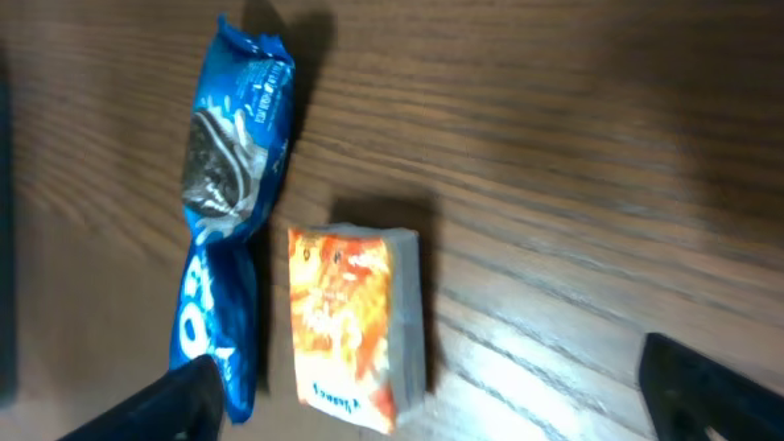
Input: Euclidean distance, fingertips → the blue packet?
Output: 13.3 cm.
